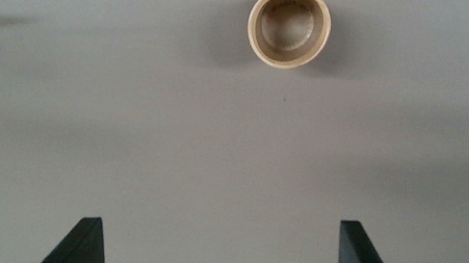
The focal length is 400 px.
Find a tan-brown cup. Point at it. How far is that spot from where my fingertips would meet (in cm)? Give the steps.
Where the fingertips would meet: at (225, 229), depth ≈ 16.4 cm
Tan-brown cup: at (289, 18), depth ≈ 50.9 cm
Ahead = object depth − fingertip depth = 50.9 − 16.4 = 34.5 cm
Right of the fingertips ≈ 5.8 cm
Down from the fingertips ≈ -14.1 cm
Distance = √(ahead² + right² + down²) = √(34.5² + 5.8² + (-14.1)²) = 37.7 cm
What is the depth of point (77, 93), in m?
0.561
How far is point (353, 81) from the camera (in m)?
0.526
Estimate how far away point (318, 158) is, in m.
0.550
